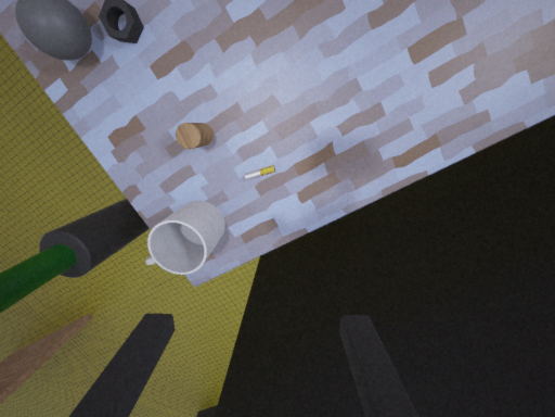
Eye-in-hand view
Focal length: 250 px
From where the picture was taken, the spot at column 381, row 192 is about 35.7 centimetres away.
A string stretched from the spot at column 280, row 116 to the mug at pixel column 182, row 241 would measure 24.0 centimetres.
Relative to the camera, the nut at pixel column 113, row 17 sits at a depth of 30.5 centimetres.
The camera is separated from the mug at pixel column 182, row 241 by 38.9 centimetres.
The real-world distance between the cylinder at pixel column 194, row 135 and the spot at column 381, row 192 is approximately 26.6 centimetres.
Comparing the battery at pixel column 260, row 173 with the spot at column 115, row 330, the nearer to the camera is the battery at pixel column 260, row 173.
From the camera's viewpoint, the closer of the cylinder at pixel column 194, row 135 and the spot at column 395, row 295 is the cylinder at pixel column 194, row 135.
